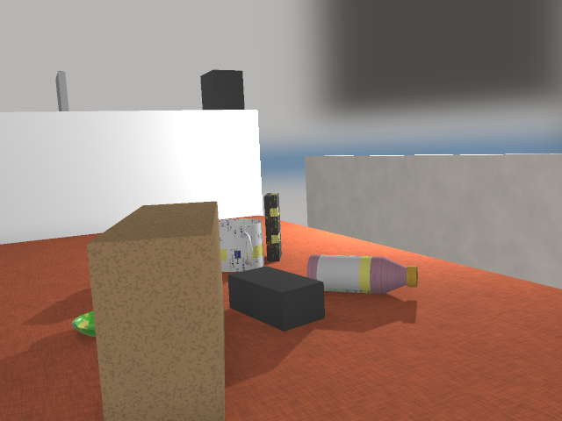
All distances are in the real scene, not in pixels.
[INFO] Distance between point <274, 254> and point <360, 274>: 0.278 m
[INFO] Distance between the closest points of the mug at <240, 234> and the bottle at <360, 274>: 0.127 m
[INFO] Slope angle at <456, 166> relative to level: 90°
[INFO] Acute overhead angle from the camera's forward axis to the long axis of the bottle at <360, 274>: 71°
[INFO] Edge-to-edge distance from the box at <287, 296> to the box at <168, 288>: 0.029 m
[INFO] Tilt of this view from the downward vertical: 83°
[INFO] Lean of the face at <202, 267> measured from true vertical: 0°
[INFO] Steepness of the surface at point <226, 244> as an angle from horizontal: 90°
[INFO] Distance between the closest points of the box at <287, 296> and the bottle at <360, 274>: 0.049 m
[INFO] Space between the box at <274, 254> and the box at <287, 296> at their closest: 0.228 m
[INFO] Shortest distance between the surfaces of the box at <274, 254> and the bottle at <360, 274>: 0.181 m
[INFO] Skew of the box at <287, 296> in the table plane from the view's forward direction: 37°
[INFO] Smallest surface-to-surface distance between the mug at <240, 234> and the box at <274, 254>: 0.008 m
